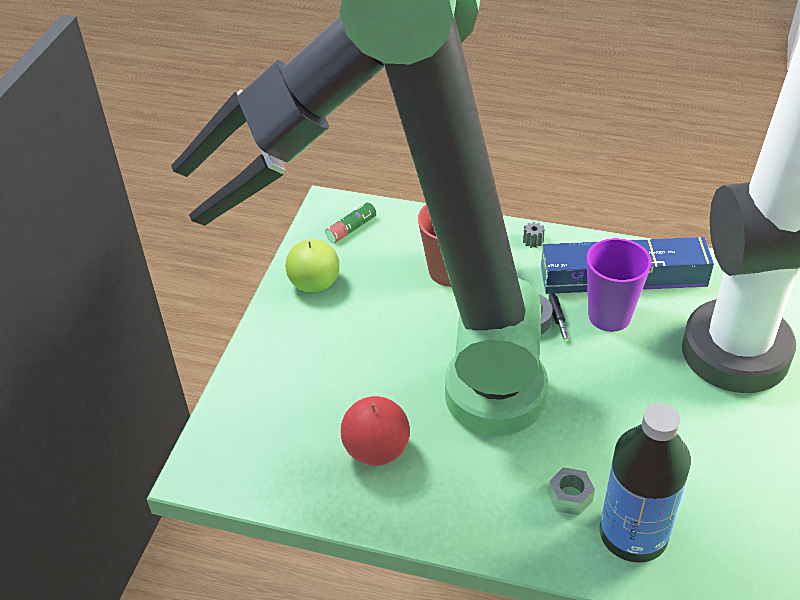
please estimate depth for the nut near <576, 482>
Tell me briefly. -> Around 1015 mm.
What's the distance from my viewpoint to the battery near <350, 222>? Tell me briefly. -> I'd say 1284 mm.
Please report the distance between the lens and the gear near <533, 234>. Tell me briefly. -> Close to 1254 mm.
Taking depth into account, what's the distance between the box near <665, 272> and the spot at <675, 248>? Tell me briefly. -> Somewhere around 34 mm.
